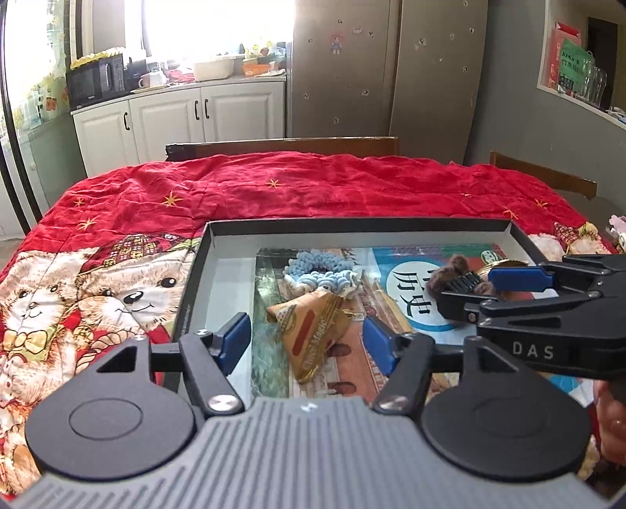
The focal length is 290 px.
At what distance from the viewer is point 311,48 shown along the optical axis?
983 mm

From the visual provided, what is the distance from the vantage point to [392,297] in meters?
0.228

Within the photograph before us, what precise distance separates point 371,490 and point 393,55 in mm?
1356

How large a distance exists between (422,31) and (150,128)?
4.958ft

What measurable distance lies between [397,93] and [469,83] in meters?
0.405

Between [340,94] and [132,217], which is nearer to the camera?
[132,217]

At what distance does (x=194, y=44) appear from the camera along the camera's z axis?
4.898 ft

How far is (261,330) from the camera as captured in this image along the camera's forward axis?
19.8cm

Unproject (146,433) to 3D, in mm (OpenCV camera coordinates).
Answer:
(-34, 38, 44)

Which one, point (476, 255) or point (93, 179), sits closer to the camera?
point (476, 255)

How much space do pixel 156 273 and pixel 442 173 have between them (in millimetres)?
432

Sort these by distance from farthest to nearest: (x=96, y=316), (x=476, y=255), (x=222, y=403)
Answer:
(x=476, y=255), (x=96, y=316), (x=222, y=403)

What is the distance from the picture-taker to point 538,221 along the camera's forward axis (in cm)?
34.5

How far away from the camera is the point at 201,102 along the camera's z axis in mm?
1377

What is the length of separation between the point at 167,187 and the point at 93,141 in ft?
5.456

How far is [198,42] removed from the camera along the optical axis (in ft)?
4.894

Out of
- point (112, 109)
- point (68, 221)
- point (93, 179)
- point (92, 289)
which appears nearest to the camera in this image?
point (92, 289)

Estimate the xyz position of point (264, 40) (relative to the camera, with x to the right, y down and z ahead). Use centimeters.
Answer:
(-26.8, -123.0, 139.1)

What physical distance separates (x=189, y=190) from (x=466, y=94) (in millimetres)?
1385

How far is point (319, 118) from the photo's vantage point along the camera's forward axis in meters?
1.185

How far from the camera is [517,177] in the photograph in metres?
0.464

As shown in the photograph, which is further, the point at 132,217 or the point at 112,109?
the point at 112,109

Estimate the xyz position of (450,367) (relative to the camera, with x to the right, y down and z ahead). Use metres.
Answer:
(0.048, 0.041, 0.086)
